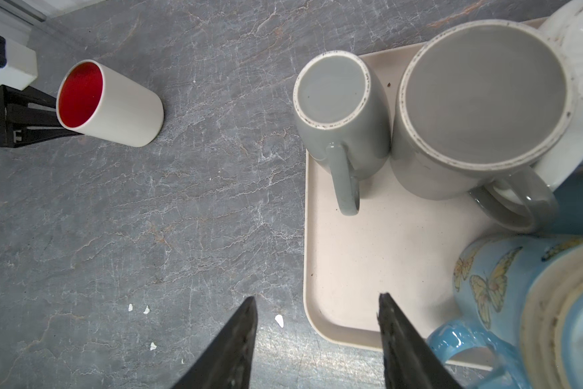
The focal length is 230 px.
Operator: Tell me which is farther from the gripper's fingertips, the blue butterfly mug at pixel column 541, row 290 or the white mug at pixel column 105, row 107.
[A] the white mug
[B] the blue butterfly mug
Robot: [A]
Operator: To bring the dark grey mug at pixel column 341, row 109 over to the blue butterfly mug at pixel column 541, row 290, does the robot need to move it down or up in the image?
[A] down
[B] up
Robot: [A]
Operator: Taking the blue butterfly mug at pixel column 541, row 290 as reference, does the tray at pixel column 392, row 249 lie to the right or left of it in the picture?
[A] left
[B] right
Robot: [A]
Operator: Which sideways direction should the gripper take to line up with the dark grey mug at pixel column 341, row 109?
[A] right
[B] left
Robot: [A]
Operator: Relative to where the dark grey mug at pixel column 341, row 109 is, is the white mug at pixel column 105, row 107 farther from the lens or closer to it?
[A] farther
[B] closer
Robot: [A]
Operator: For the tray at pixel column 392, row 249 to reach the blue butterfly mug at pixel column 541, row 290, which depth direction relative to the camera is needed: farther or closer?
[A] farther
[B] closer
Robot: [B]
